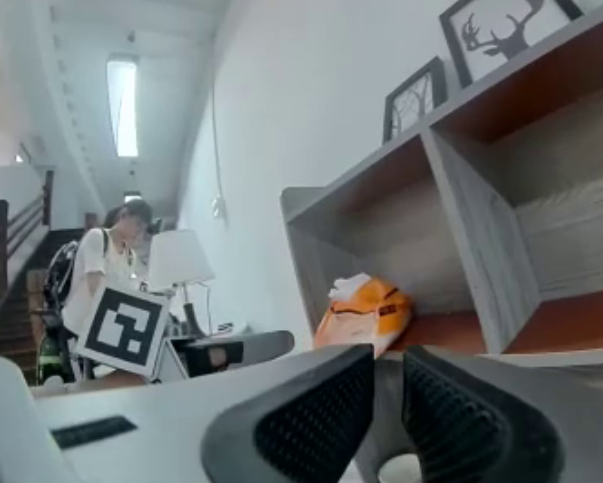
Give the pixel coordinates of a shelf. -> x=474, y=240
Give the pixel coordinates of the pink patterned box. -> No pink patterned box in view.
